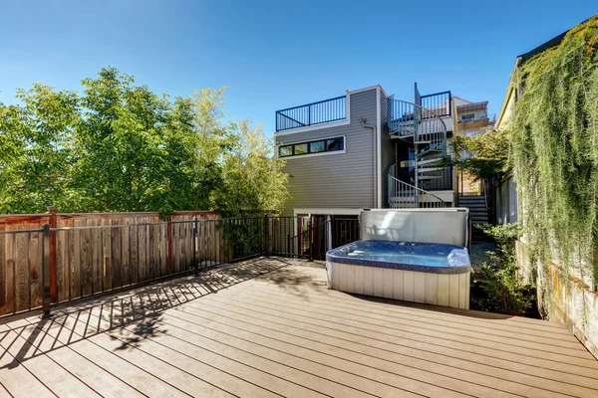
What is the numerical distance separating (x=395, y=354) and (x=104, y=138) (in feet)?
19.9

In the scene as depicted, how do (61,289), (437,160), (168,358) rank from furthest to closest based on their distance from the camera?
(437,160) → (61,289) → (168,358)

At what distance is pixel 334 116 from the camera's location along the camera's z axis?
8.79 metres

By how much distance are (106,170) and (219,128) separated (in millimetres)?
3473

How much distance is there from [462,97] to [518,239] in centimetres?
2265

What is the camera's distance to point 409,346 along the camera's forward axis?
215 cm

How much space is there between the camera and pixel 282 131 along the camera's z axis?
31.3ft

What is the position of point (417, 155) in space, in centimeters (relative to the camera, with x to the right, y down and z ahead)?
(378, -139, 839)

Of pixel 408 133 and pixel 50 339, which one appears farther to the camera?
pixel 408 133

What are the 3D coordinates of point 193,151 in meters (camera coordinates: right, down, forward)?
(-2.54, -1.14, 6.33)

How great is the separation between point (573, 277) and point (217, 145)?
6.84 meters

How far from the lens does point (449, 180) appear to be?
8977mm

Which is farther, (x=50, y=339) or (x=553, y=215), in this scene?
(x=50, y=339)

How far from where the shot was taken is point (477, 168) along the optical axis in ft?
24.7

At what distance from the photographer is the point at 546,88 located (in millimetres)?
1767

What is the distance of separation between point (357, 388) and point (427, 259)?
12.0 feet

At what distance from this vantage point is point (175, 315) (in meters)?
2.82

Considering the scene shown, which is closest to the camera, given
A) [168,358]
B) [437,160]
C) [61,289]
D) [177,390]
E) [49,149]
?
[177,390]

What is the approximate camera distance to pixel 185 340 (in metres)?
2.26

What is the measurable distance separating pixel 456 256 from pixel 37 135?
7548 millimetres

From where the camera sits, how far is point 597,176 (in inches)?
59.0

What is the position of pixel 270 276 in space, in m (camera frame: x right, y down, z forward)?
(-0.48, 1.31, 4.46)
